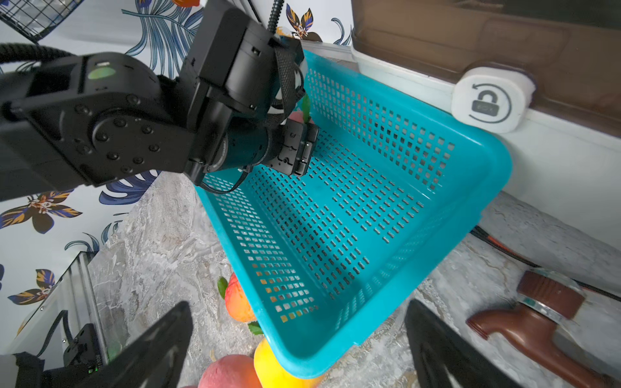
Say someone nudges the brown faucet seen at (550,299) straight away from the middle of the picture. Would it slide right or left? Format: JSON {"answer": "right"}
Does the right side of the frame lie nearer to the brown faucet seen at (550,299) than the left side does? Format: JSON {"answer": "yes"}
